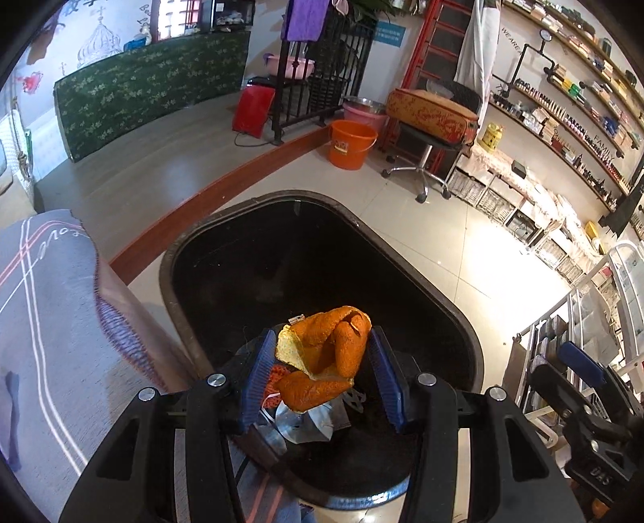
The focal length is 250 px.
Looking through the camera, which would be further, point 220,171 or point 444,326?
point 220,171

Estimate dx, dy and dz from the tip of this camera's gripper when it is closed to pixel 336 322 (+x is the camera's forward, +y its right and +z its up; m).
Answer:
(-0.022, 0.006, 0.012)

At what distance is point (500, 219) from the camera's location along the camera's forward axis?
1472 millimetres

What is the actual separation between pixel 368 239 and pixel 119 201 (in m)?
1.206

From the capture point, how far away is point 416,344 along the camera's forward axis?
0.250 m

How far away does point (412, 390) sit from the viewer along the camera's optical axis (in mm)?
71

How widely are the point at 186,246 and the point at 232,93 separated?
8.676 ft

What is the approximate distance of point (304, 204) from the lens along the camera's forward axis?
0.924 ft

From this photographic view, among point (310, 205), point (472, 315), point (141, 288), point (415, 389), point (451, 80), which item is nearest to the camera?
point (415, 389)

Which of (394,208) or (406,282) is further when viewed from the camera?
(394,208)

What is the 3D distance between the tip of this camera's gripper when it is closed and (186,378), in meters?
0.104

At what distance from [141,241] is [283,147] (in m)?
0.920

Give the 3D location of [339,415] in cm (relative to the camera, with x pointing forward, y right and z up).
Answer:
(35.6, 2.6, -23.7)

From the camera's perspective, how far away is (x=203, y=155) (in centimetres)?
112.7

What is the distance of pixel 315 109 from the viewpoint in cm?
145.6

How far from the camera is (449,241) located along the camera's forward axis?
123.3cm

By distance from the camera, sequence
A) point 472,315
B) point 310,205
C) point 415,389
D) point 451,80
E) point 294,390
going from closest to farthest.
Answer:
point 415,389 < point 294,390 < point 310,205 < point 472,315 < point 451,80

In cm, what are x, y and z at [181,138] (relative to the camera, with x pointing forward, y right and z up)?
(123.1, -91.1, 85.4)

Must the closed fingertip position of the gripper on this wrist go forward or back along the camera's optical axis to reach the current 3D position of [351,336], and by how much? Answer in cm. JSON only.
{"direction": "back", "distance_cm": 2.7}

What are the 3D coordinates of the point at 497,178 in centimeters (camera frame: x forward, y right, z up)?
(130.3, 119.3, 63.3)

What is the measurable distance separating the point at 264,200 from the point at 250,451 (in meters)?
0.238

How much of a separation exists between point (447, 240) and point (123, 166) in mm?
1930

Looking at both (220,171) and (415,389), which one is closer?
(415,389)

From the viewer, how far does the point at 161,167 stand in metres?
1.019

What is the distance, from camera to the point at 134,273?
77.6 cm

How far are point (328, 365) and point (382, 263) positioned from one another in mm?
159

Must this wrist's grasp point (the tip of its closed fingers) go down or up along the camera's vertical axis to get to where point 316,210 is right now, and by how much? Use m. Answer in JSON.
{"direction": "up", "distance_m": 0.106}
